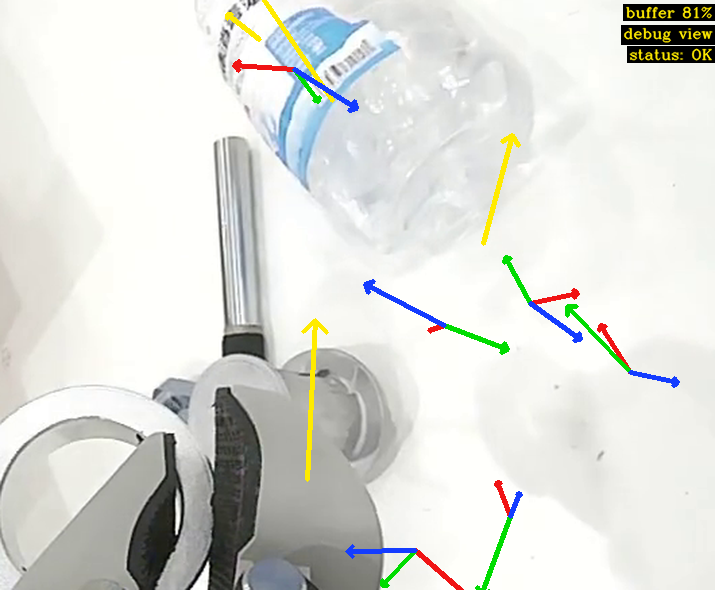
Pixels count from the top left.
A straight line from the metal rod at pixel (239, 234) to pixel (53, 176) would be 7.4 inches long.
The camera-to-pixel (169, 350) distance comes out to 13.1 inches.
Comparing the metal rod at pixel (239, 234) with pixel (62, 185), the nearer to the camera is the metal rod at pixel (239, 234).
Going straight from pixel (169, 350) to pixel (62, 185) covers 5.8 inches.
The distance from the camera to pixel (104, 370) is 14.0 inches.
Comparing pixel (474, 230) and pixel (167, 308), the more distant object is pixel (167, 308).
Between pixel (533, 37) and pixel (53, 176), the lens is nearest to pixel (533, 37).
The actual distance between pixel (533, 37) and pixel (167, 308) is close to 8.0 inches.
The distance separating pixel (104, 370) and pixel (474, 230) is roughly 8.8 inches.
